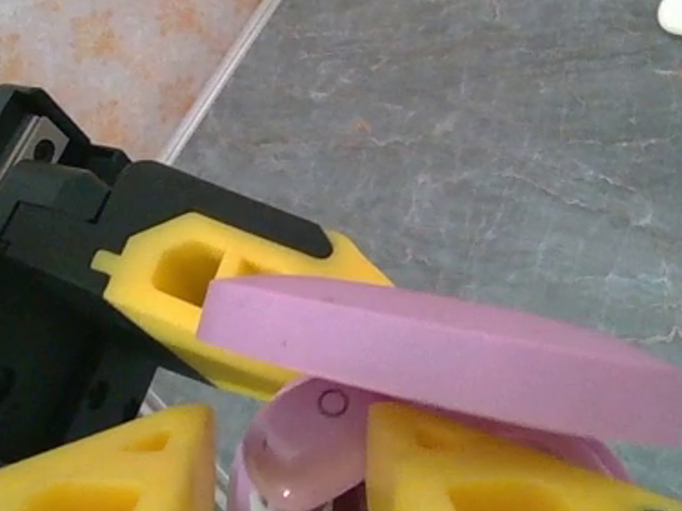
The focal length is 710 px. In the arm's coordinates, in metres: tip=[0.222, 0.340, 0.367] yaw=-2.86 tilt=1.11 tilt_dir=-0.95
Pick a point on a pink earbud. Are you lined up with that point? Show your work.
Pink earbud: pixel (310, 457)
Spot straight below the gripper: (303, 439)
Error right in the picture ~ 0.001 m
Error up in the picture ~ -0.002 m
Picture right, in the arm's axes = (cos(yaw), sin(yaw)) = (cos(-2.86), sin(-2.86)) = (-0.961, -0.278)
Picture up, in the arm's axes = (-sin(yaw), cos(yaw)) = (0.278, -0.961)
Move = error right * picture right + error up * picture up = 0.001 * (-0.961, -0.278) + (-0.002) * (0.278, -0.961) = (-0.002, 0.002) m
Goal = tip + move = (0.222, 0.340) + (-0.002, 0.002) = (0.220, 0.342) m
Distance to move = sqrt((-0.002)**2 + 0.002**2) = 0.003 m
Lined up (within 0.02 m)? 0.003 < 0.02, so yes
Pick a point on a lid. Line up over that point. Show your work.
Lid: pixel (428, 348)
Spot straight below the gripper: (303, 439)
Error right in the picture ~ 0.027 m
Error up in the picture ~ 0.003 m
Picture right, in the arm's axes = (cos(yaw), sin(yaw)) = (cos(-2.86), sin(-2.86)) = (-0.961, -0.278)
Picture up, in the arm's axes = (-sin(yaw), cos(yaw)) = (0.278, -0.961)
Move = error right * picture right + error up * picture up = 0.027 * (-0.961, -0.278) + 0.003 * (0.278, -0.961) = (-0.025, -0.010) m
Goal = tip + move = (0.222, 0.340) + (-0.025, -0.010) = (0.197, 0.330) m
Distance to move = sqrt((-0.025)**2 + (-0.010)**2) = 0.027 m
Lined up already (within 0.02 m)? 0.027 >= 0.02, so no
